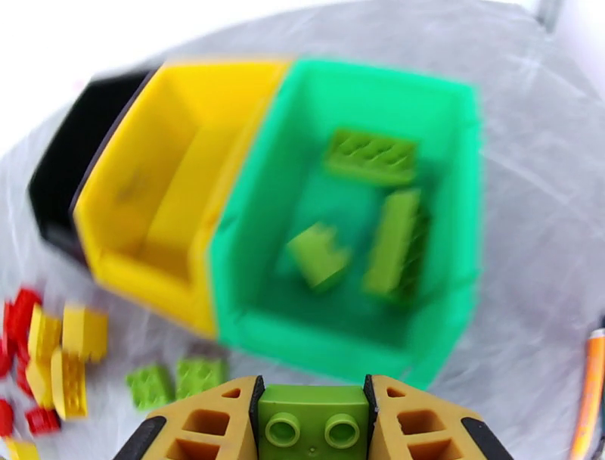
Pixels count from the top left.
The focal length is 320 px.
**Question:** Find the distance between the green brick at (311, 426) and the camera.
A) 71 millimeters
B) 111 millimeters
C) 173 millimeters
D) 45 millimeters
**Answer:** A

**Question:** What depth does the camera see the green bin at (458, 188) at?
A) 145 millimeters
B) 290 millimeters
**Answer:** A

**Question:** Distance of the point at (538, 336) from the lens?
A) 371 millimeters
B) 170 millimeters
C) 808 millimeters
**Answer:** B

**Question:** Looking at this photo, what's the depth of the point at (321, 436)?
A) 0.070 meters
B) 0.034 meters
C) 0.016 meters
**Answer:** A

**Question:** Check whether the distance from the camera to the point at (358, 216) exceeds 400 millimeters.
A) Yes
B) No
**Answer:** B

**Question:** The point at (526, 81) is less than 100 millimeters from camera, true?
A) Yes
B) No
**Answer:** B

